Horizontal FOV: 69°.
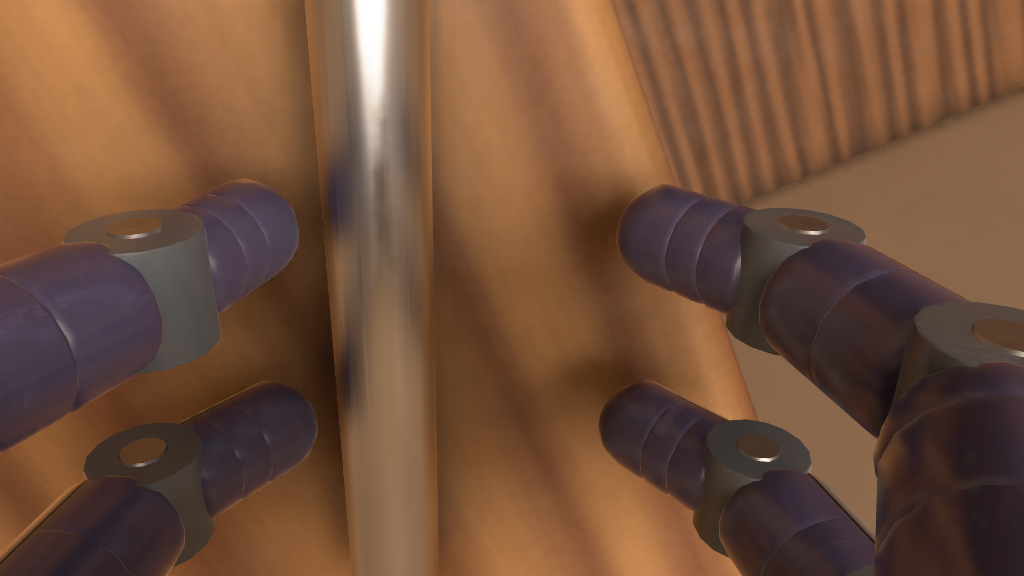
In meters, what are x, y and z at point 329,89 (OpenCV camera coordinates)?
(-0.032, -0.035, 0.131)

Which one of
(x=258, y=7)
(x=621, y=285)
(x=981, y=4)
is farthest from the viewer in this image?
(x=981, y=4)

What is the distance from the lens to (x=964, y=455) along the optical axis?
0.07 metres

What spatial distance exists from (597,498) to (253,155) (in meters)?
0.12

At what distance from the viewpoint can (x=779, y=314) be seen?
11.2 cm

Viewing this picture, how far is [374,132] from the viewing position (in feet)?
0.43

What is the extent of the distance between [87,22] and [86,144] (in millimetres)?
24

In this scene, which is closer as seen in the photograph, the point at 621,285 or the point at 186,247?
the point at 186,247

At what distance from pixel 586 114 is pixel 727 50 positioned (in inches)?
33.75

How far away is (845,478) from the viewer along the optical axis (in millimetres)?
554

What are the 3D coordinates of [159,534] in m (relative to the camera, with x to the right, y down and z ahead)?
(-0.058, 0.041, 0.123)

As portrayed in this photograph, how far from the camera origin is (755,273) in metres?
0.12

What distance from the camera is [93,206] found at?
0.16 meters

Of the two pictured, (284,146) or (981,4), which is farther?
(981,4)

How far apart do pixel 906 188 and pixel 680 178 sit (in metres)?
0.27

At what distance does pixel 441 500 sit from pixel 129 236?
0.374ft

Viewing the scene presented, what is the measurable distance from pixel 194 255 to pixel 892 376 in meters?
0.10

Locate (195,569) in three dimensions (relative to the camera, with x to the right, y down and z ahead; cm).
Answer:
(-8.5, 7.6, 20.1)

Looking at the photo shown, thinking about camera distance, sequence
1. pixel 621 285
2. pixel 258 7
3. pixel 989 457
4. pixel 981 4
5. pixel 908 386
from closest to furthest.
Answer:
pixel 989 457, pixel 908 386, pixel 258 7, pixel 621 285, pixel 981 4

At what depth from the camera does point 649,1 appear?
903mm

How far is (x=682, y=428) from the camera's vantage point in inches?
5.81

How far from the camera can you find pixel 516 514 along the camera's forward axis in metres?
0.20

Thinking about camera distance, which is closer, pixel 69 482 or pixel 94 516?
pixel 94 516
